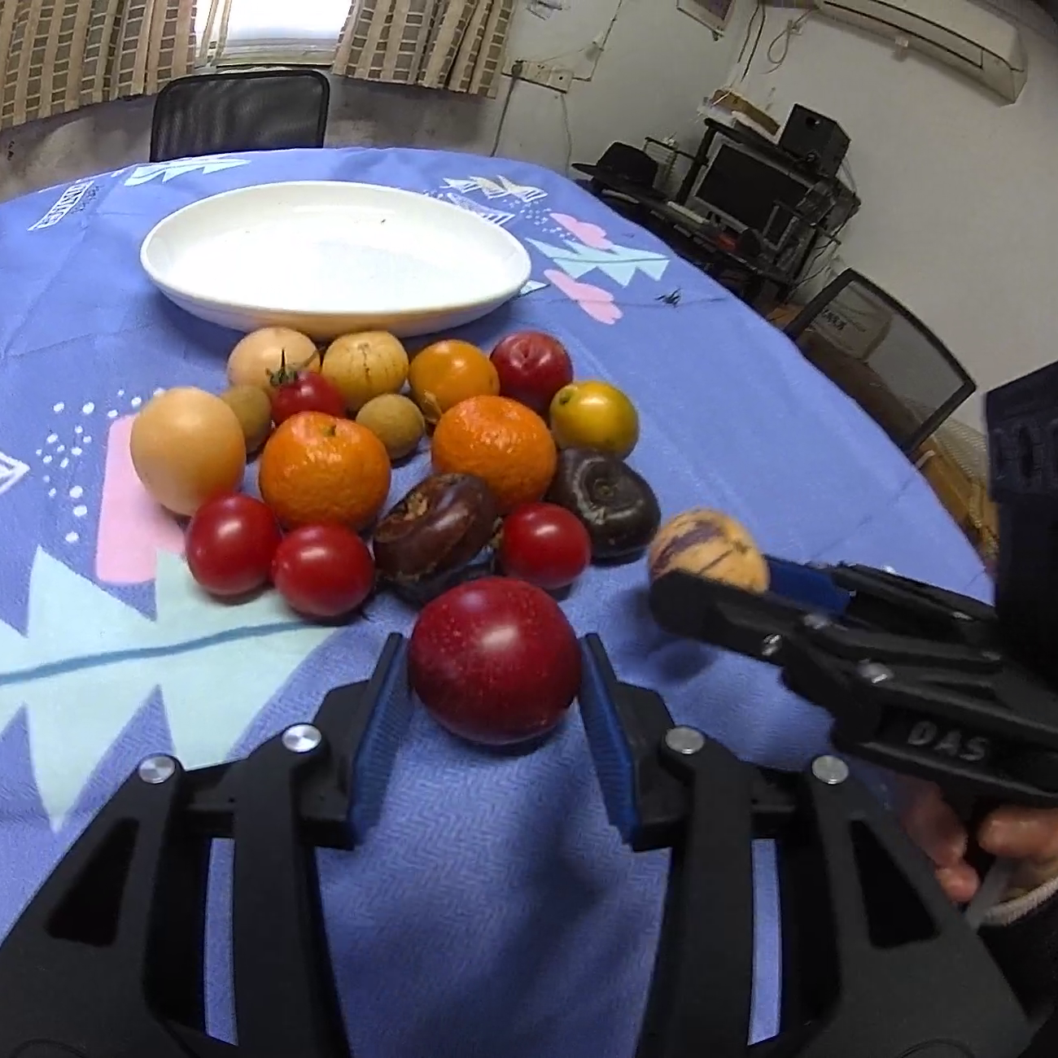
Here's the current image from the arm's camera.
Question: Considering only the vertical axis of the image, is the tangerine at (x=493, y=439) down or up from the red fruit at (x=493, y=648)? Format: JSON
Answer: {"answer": "up"}

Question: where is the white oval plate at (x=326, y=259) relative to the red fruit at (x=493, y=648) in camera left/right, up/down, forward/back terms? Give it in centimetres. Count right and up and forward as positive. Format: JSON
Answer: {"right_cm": -11.4, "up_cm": 20.7, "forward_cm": 19.6}

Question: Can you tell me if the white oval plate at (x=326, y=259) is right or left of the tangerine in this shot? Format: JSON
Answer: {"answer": "left"}

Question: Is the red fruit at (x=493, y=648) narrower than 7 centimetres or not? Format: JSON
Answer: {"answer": true}

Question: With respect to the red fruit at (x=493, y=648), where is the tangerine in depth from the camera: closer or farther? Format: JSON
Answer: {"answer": "farther"}

